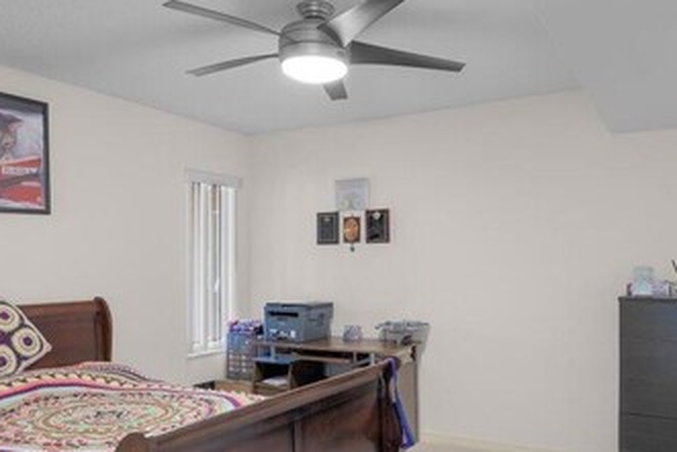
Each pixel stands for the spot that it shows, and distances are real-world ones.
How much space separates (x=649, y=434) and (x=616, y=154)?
1.80 meters

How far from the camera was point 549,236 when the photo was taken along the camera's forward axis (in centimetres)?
415

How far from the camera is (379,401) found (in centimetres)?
297

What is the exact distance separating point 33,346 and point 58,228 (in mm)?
816

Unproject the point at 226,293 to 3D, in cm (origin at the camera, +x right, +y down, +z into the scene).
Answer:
(-98, 61, 533)

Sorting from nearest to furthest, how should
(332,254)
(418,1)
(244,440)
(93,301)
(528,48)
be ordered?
1. (244,440)
2. (418,1)
3. (528,48)
4. (93,301)
5. (332,254)

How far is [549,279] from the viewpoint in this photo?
4125 mm

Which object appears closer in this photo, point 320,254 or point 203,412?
point 203,412

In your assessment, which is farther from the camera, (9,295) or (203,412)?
(9,295)

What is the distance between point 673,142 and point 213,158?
3461 mm

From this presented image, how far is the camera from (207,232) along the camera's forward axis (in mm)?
5229

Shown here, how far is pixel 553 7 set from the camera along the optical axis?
217cm

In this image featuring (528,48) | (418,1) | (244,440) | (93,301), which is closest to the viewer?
(244,440)

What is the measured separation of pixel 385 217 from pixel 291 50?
2.39m

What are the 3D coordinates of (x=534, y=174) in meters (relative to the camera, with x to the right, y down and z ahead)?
(1.39, -0.35, 4.24)

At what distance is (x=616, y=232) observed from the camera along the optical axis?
12.9 ft

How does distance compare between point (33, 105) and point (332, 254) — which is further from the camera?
point (332, 254)

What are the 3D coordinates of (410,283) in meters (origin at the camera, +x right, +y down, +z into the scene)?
(0.57, 0.46, 4.72)

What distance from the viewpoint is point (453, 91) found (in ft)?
13.6

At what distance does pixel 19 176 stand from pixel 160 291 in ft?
4.24

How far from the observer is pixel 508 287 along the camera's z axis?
14.0 feet

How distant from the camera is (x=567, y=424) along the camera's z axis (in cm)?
398

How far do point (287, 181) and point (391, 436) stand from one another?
2.91m
